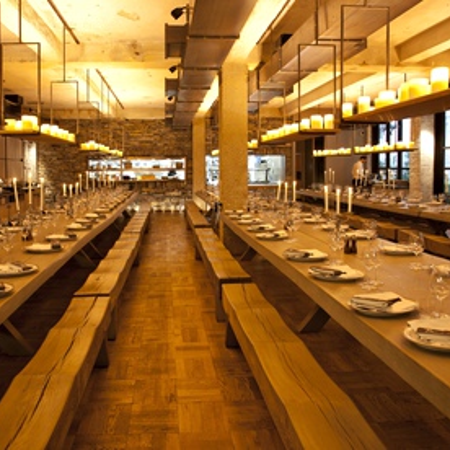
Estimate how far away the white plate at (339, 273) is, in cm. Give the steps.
Opposite edges: (308, 273), (363, 273)
Physical size: about 33.0 cm
Size in the image = 363 - 308 = 55 px
Focal length: about 590 px
Distance = focal length * physical size / size in the image = 590 * 33.0 / 55 = 354.0 cm
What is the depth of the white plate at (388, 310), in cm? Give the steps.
Opposite edges: (350, 307), (418, 306)
Physical size: about 30.8 cm
Size in the image = sqrt((418 - 350)^2 + (307 - 306)^2) = 68 px
Distance = focal length * physical size / size in the image = 590 * 30.8 / 68 = 267.2 cm
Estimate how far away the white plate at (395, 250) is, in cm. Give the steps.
Opposite edges: (379, 249), (414, 250)
Physical size: about 26.5 cm
Size in the image = sqrt((414 - 379)^2 + (250 - 249)^2) = 35 px
Distance = focal length * physical size / size in the image = 590 * 26.5 / 35 = 446.7 cm
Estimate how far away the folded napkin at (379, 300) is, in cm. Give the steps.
Opposite edges: (350, 300), (401, 300)
Physical size: about 23.6 cm
Size in the image = 401 - 350 = 51 px
Distance = focal length * physical size / size in the image = 590 * 23.6 / 51 = 273.0 cm
